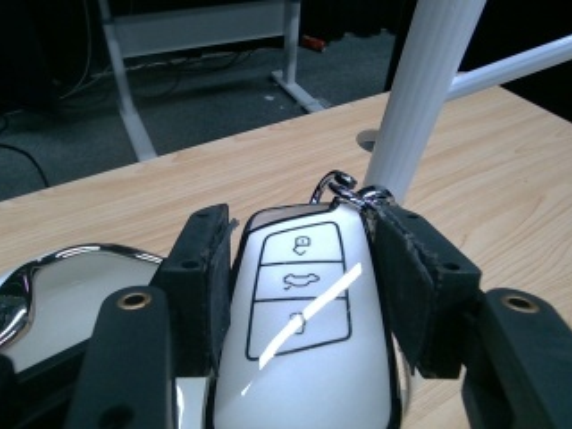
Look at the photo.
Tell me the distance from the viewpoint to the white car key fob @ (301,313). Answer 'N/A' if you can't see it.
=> 8.9 cm
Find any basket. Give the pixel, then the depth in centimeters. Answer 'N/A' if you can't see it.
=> N/A
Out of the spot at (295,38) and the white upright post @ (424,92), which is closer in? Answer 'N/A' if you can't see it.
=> The white upright post @ (424,92)
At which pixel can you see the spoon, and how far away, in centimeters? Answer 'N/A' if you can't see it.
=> N/A
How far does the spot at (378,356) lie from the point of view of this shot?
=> 8.1 cm
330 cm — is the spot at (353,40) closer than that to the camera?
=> Yes
